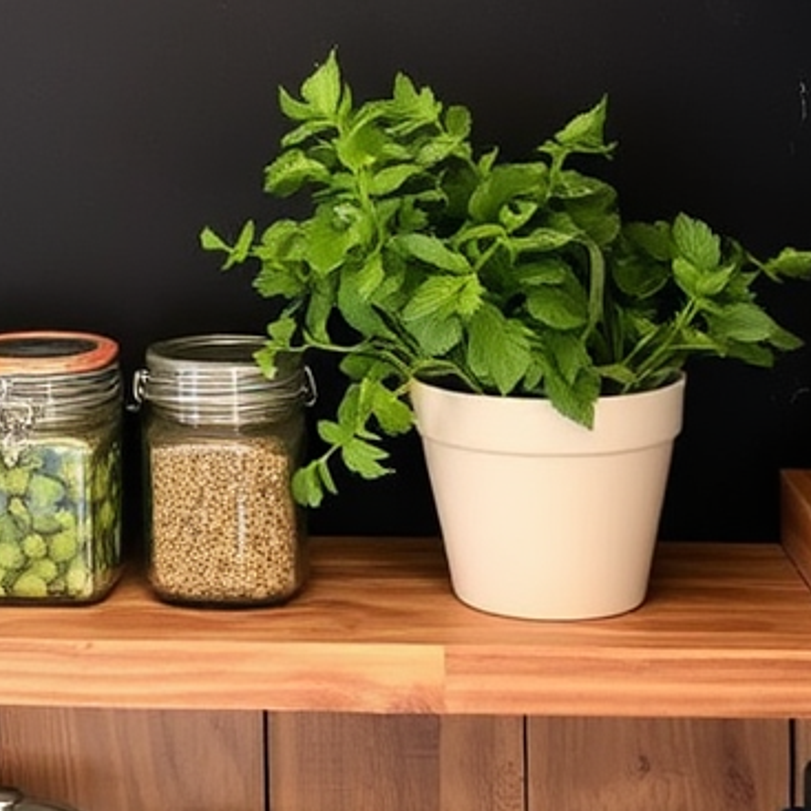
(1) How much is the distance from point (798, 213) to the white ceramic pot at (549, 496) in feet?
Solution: 0.8 feet.
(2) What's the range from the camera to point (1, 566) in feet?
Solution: 5.2 feet.
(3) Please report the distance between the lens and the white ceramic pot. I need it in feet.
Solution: 5.0 feet.
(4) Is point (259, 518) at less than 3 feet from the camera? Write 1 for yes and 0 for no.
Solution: 0
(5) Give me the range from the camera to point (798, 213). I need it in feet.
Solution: 5.4 feet.
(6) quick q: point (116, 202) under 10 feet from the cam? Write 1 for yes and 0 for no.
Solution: 1
